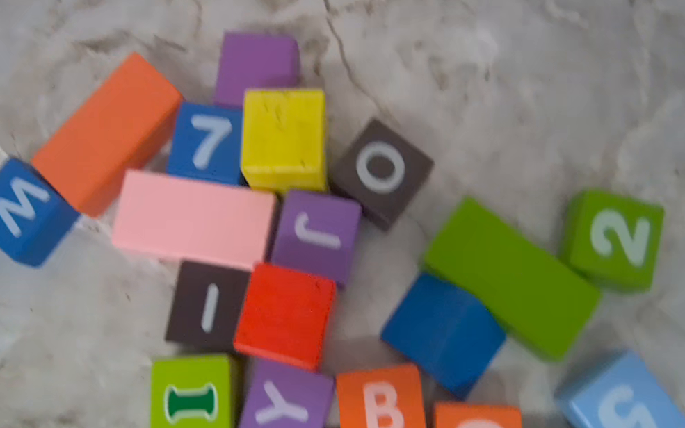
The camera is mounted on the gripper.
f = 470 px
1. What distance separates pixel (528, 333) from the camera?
about 16.2 cm
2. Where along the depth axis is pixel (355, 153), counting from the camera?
about 18.4 cm
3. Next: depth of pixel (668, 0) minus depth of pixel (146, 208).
about 3.4 cm
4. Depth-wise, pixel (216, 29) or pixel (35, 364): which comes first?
pixel (35, 364)
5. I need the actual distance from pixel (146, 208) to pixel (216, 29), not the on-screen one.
about 8.5 cm
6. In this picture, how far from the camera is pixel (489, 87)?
about 20.6 cm
